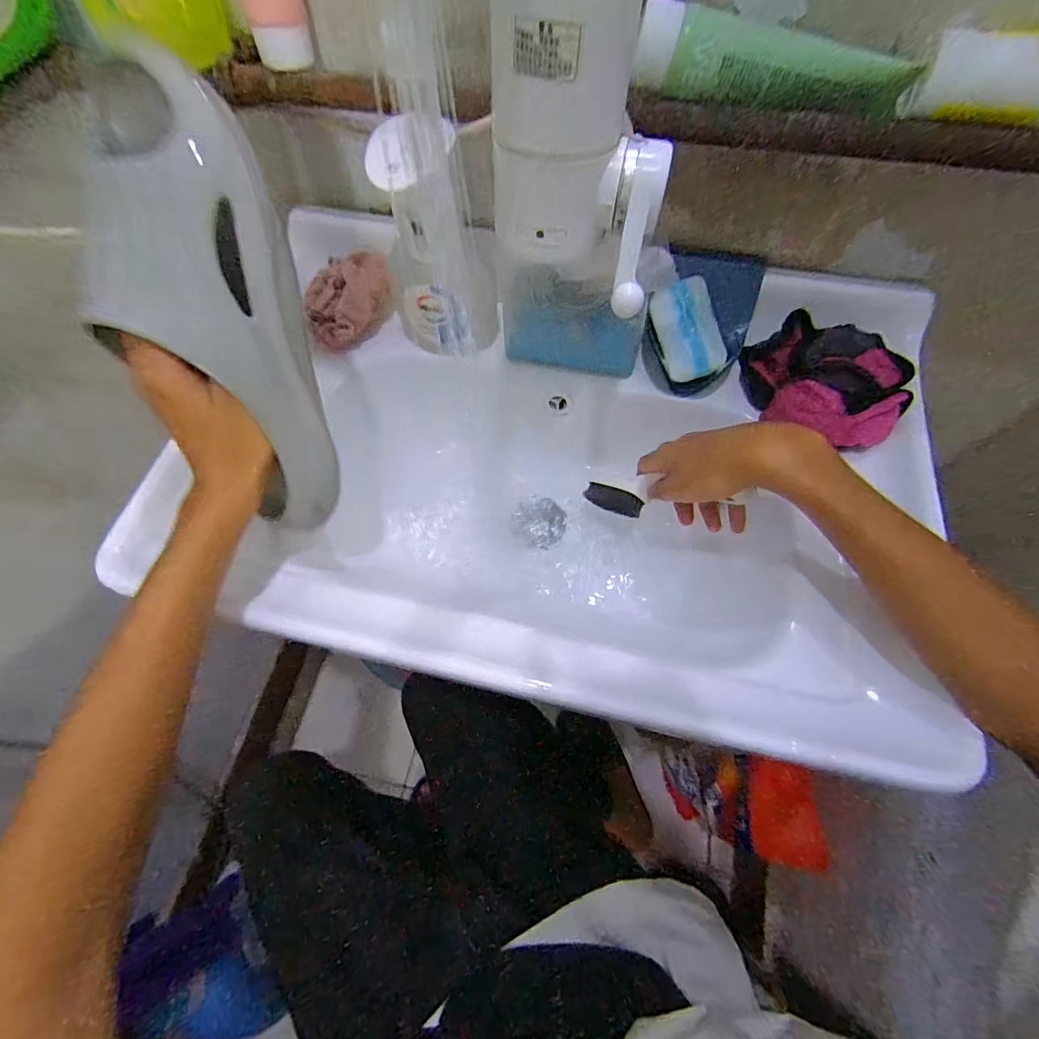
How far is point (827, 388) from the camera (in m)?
0.369
